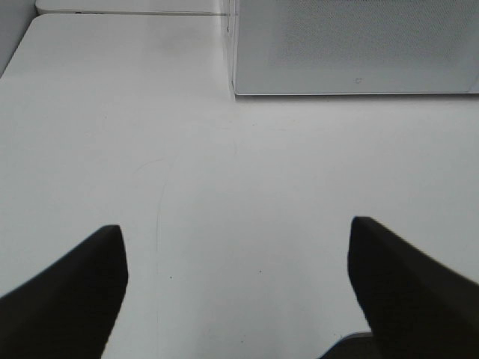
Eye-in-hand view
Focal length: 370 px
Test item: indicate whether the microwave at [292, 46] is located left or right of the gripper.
Right.
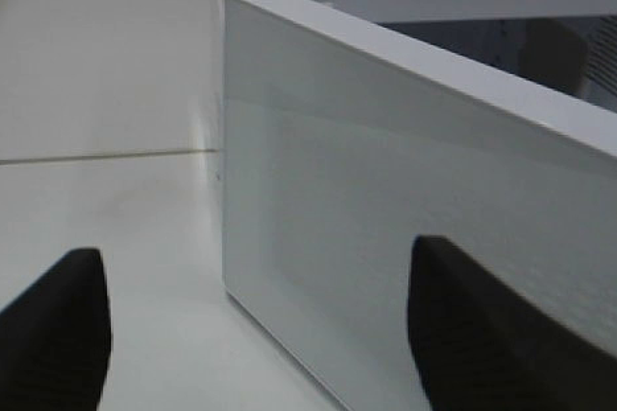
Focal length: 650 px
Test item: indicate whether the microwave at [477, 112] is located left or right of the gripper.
Right.
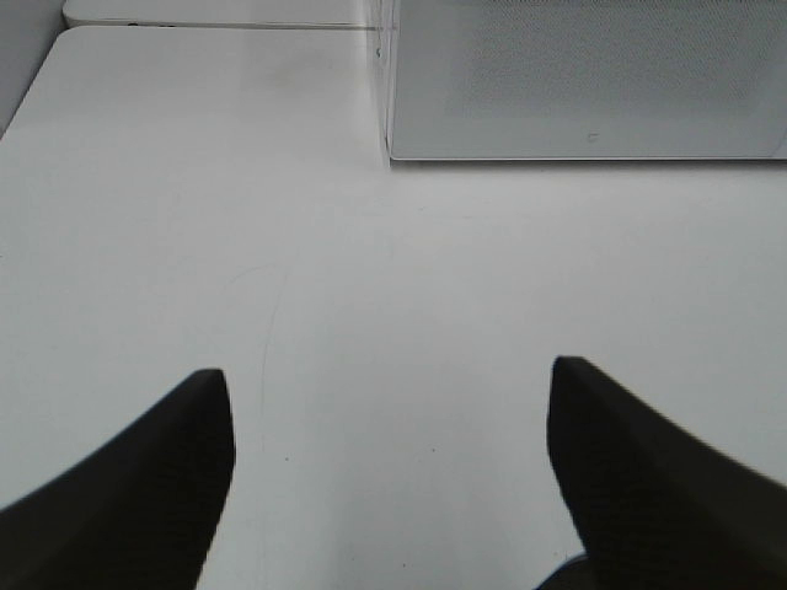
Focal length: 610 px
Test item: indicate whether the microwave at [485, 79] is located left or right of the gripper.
Right.
